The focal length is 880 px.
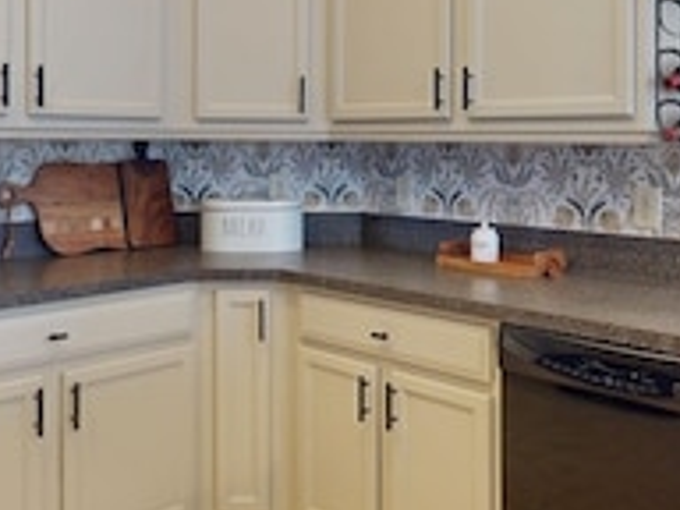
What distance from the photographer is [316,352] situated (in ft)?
8.63

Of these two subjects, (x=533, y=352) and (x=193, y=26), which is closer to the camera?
(x=533, y=352)

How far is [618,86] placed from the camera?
2263 mm

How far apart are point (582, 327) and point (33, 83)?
5.46 ft

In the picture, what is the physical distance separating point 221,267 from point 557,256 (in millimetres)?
1010

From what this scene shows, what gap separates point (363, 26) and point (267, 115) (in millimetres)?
437

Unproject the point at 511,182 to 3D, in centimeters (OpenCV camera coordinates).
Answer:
(57, -26, 292)

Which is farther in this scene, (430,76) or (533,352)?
(430,76)

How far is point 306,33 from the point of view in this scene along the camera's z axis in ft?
9.50

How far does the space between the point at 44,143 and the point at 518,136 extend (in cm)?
156

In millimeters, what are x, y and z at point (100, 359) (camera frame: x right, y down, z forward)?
(-654, 268, 2450)

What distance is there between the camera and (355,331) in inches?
99.1

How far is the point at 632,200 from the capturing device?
2627 mm

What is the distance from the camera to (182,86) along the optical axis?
290cm

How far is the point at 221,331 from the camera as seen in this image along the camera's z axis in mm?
2694

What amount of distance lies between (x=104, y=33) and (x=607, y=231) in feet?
5.46

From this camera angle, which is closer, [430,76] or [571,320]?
[571,320]

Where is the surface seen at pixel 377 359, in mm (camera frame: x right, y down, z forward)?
(99, 268, 2469)

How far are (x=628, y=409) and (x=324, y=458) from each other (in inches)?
39.4

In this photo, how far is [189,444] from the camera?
2708mm

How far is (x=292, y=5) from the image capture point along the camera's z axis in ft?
9.46
